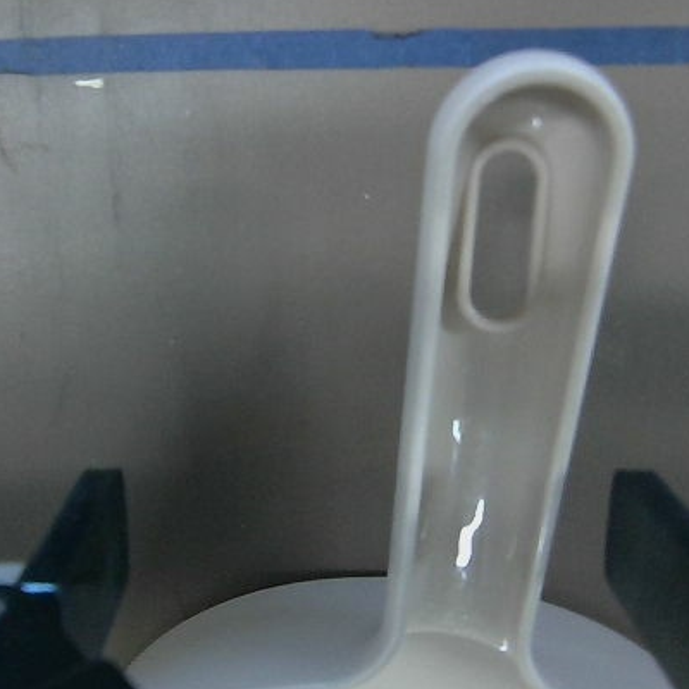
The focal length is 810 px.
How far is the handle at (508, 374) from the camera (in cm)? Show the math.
Real size ~ 16.2 cm
Edges: (484, 642), (539, 52)
Size in the image = sqrt((539 - 484)**2 + (642 - 52)**2) = 593 px
Depth = focal length * real size / size in the image = 810 * 16.2 / 593 = 22.1 cm
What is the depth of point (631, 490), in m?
0.135
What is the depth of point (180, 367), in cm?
23.2
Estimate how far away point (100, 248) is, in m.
0.229
